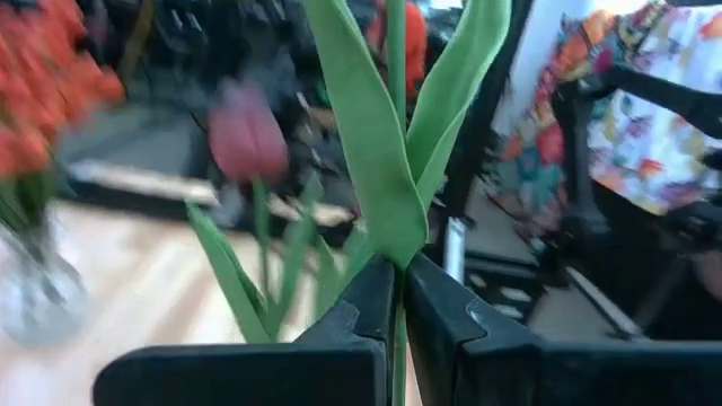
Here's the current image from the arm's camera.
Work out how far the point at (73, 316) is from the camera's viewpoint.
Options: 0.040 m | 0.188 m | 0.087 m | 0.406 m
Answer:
0.406 m
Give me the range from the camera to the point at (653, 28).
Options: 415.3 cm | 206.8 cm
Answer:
206.8 cm
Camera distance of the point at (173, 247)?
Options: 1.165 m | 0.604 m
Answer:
0.604 m
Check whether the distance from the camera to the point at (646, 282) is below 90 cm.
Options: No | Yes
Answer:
No
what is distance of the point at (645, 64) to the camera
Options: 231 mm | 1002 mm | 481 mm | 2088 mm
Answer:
2088 mm
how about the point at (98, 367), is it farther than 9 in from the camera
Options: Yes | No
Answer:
Yes
